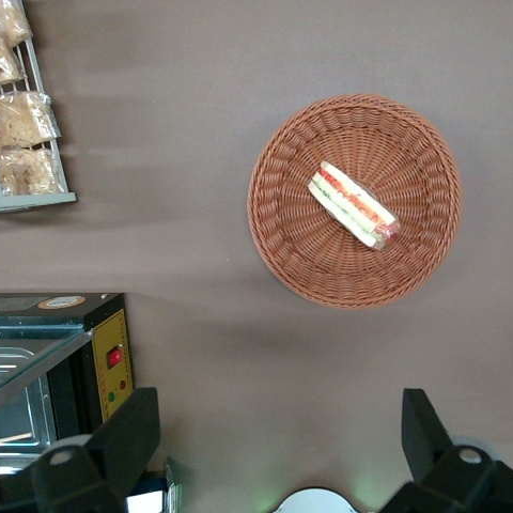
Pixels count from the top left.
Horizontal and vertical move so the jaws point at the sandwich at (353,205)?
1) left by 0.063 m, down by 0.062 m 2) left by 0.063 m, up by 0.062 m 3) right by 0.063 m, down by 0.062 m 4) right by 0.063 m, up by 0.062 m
4

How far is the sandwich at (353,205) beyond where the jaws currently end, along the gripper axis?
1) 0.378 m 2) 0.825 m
1

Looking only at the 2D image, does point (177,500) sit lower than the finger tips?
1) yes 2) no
1

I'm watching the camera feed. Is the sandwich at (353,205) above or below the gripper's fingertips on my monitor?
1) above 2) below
1

